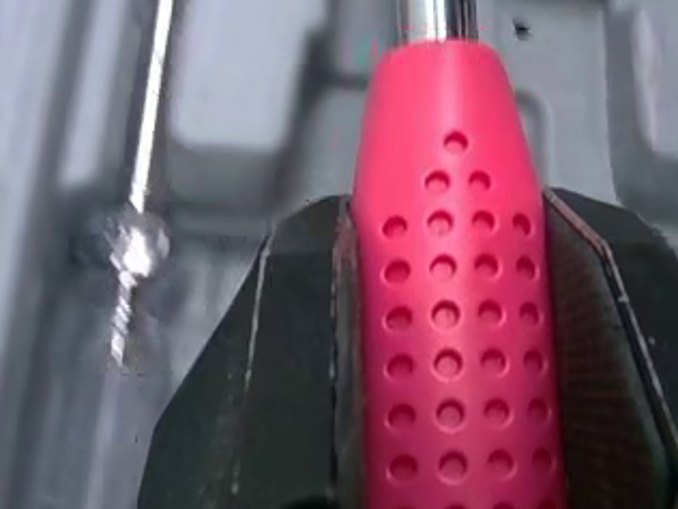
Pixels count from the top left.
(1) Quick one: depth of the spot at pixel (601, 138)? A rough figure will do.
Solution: 12 cm
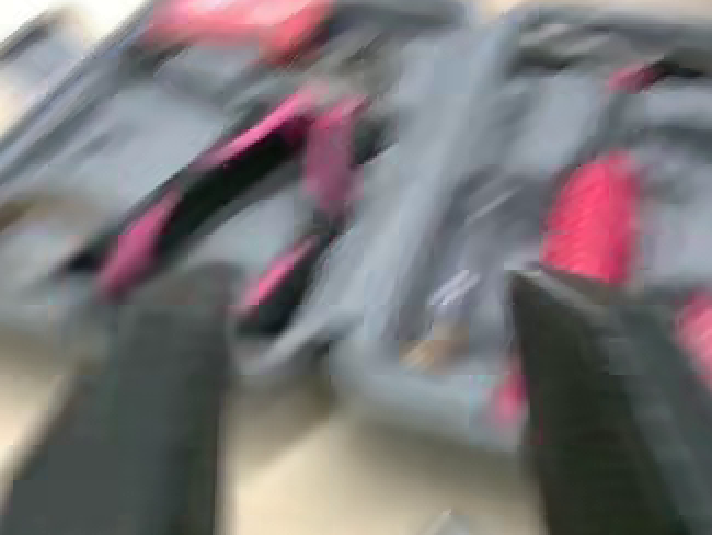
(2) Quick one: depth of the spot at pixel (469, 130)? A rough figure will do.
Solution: 28 cm
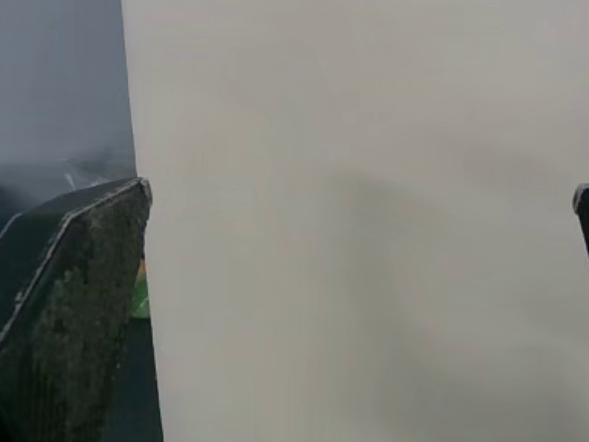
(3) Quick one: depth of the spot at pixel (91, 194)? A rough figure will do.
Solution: 9 cm
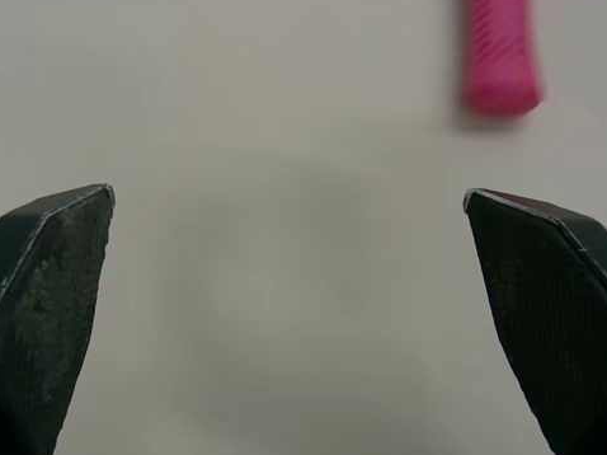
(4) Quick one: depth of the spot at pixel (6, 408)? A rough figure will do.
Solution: 6 cm
